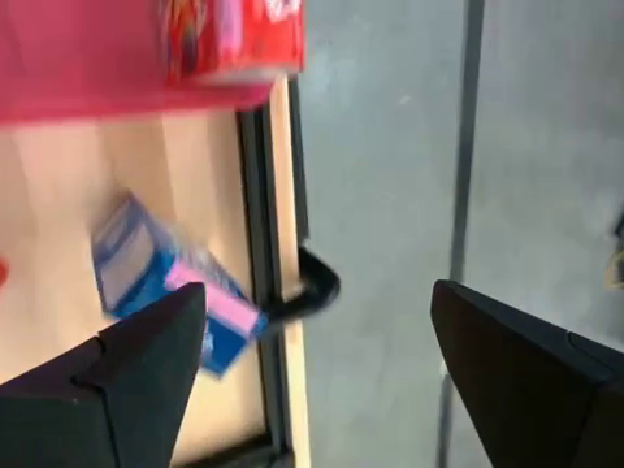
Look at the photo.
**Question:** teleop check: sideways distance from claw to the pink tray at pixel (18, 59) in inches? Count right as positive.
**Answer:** -6.6

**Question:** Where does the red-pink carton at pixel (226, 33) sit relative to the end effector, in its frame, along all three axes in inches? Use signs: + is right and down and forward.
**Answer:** (-1.4, -2.8, +3.5)

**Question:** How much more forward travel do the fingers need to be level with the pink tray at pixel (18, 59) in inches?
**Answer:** 6.6

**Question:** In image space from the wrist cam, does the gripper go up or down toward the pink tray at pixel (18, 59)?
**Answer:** up

